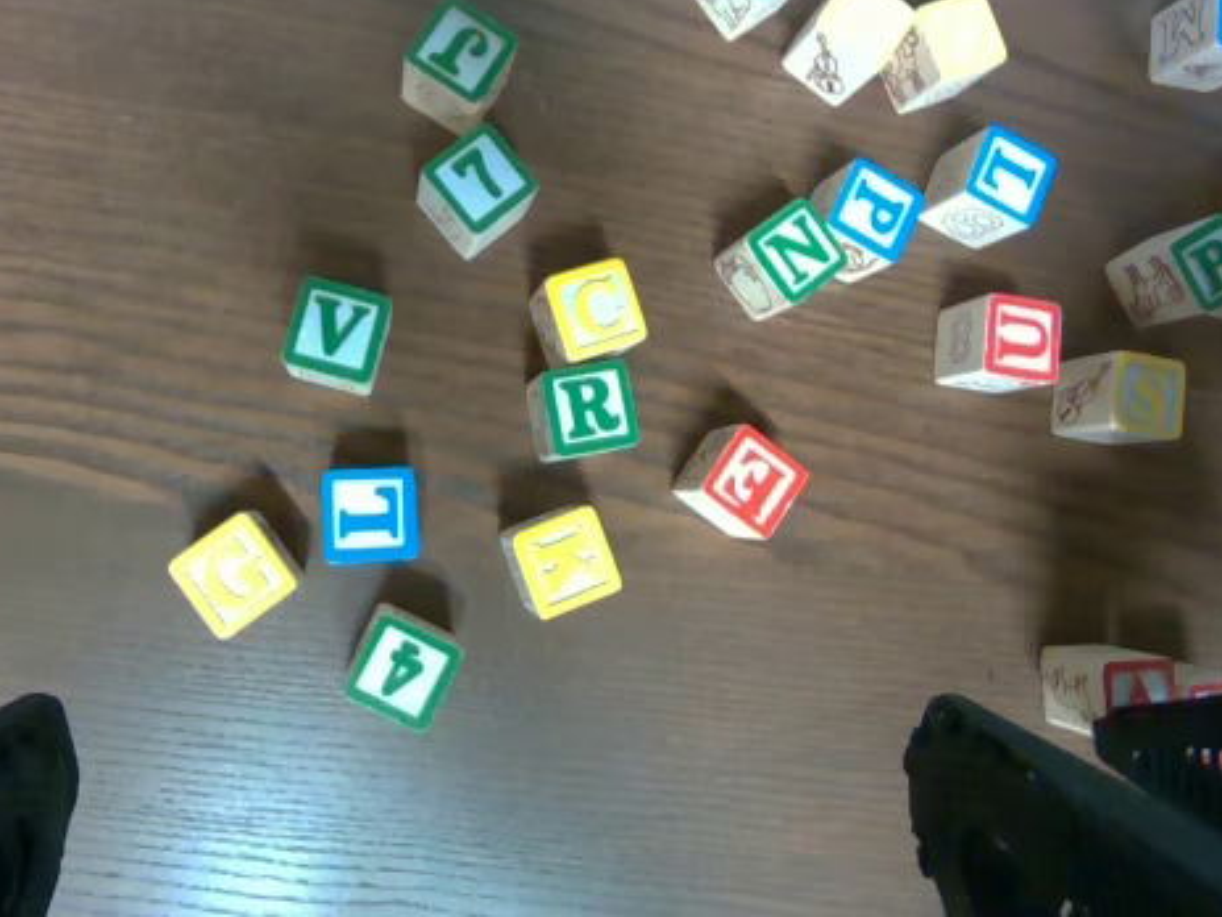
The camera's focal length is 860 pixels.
Operator: Set the gripper width for the cube at pixel (233, 573): how wide is it?
Robot: 0.033 meters
